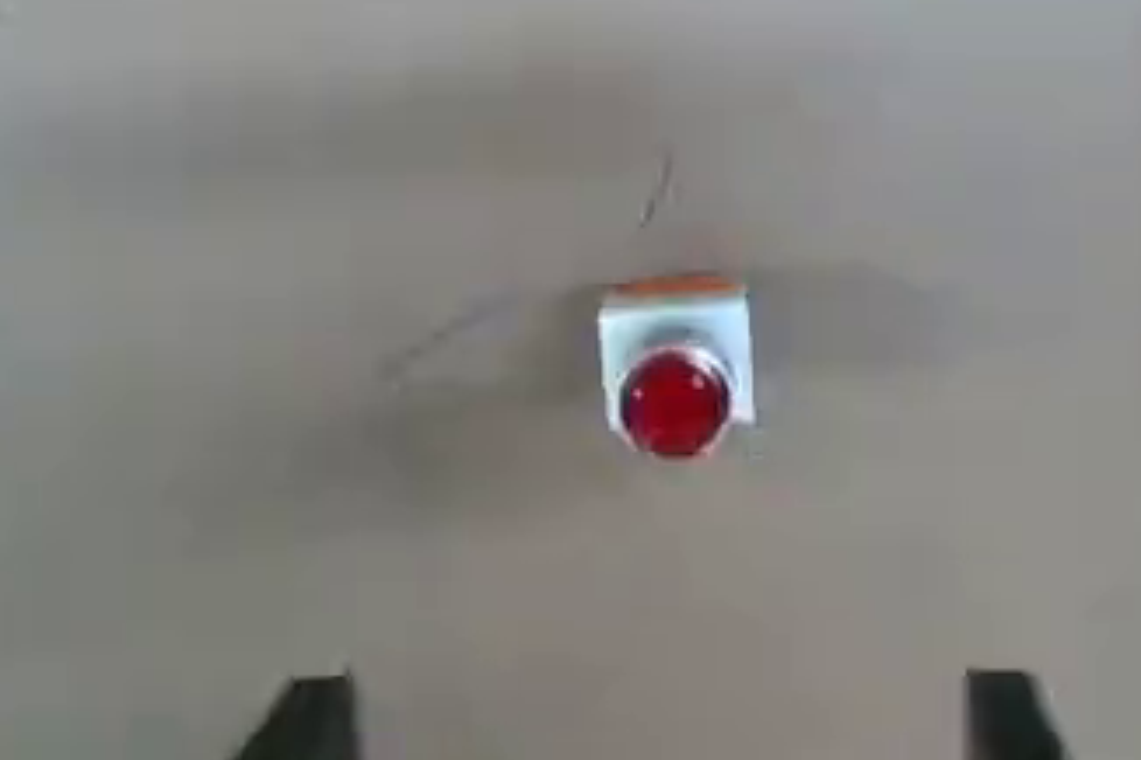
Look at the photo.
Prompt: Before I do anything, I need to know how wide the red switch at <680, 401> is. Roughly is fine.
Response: 1 inch.

